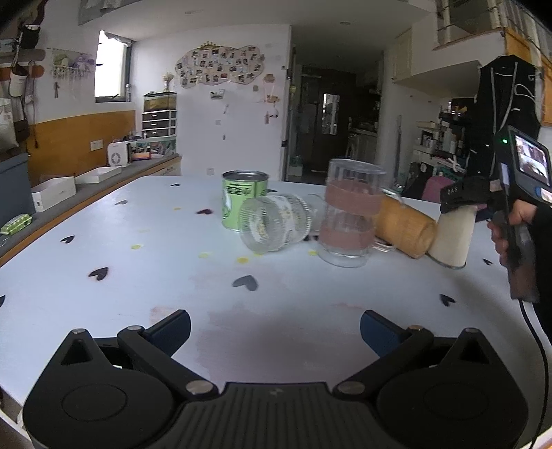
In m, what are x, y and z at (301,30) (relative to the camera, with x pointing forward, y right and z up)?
(1.924, 0.270, 2.284)

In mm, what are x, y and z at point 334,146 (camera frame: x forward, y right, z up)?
(4203, 1051, 1844)

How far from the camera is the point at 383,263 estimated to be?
344mm

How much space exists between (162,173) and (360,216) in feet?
7.62

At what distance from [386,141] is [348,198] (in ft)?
8.08

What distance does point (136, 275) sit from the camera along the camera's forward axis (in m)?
0.28

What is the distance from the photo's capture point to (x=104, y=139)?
1882 mm

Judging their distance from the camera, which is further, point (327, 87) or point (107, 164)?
point (327, 87)

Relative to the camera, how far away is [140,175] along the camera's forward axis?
1.77 meters

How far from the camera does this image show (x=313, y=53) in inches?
104.90

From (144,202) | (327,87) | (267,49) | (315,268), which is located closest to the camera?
(315,268)

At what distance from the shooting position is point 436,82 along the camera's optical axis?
4.481ft

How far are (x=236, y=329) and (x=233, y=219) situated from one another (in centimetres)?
21.1

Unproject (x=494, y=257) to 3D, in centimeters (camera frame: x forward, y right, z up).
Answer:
(38.7, 45.4, -1.2)

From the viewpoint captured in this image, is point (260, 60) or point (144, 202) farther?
point (260, 60)

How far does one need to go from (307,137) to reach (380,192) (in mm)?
4227

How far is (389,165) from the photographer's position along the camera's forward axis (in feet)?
7.66

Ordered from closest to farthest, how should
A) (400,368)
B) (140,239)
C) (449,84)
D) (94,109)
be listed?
(400,368) < (140,239) < (449,84) < (94,109)

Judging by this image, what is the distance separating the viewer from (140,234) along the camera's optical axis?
372mm

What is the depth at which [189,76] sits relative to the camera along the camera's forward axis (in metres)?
2.10

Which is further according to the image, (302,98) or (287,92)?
(302,98)

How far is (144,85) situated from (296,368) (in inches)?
121.52

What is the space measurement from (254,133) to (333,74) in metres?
2.49
